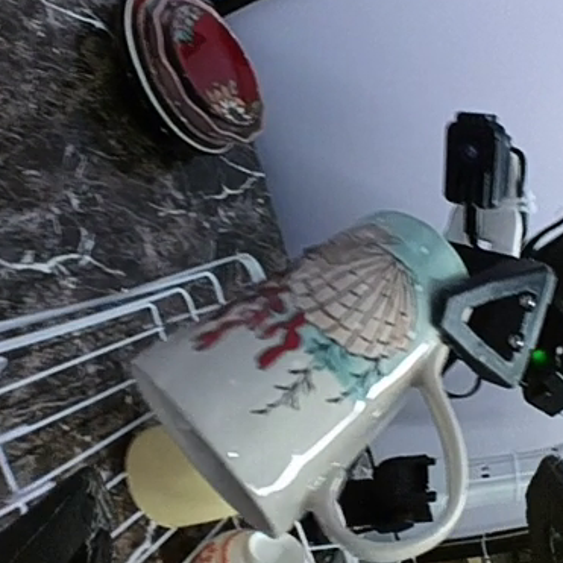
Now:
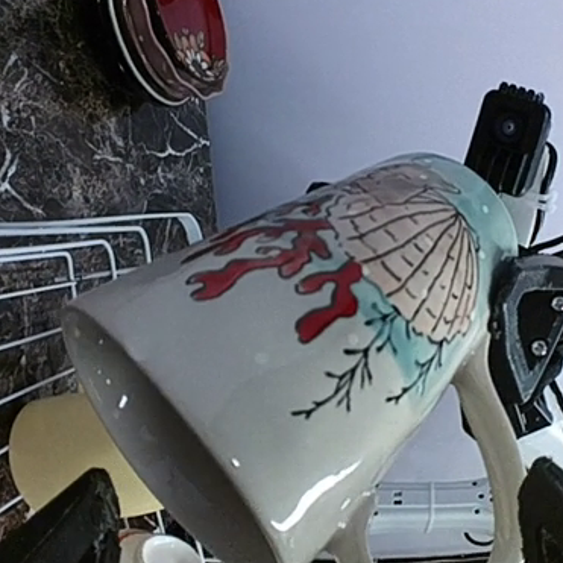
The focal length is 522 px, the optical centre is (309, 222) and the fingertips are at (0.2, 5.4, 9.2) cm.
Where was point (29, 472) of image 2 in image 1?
[147, 492]
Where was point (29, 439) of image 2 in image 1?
[142, 465]
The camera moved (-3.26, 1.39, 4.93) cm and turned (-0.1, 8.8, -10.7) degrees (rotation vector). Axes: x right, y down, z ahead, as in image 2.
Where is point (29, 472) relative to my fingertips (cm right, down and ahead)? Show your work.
In image 1: (147, 492)
Lens distortion: too large to triangulate
Depth ≈ 24.4 cm
Right of the camera ≈ -15.9 cm
Down from the camera ≈ 14.3 cm
From the fingertips = (right, down, depth) − fingertips = (-15.9, 14.3, 24.4) − (0.2, 5.4, 9.2) = (-16.1, 8.9, 15.2) cm
Would the fingertips close on that exact spot? no
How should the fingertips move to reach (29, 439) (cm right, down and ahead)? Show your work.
In image 1: (142, 465)
Lens distortion: too large to triangulate
Depth ≈ 25.1 cm
Right of the camera ≈ -16.0 cm
Down from the camera ≈ 12.4 cm
From the fingertips = (right, down, depth) − fingertips = (-16.0, 12.4, 25.1) − (0.2, 5.4, 9.2) = (-16.2, 7.0, 15.9) cm
Would the fingertips close on that exact spot? no
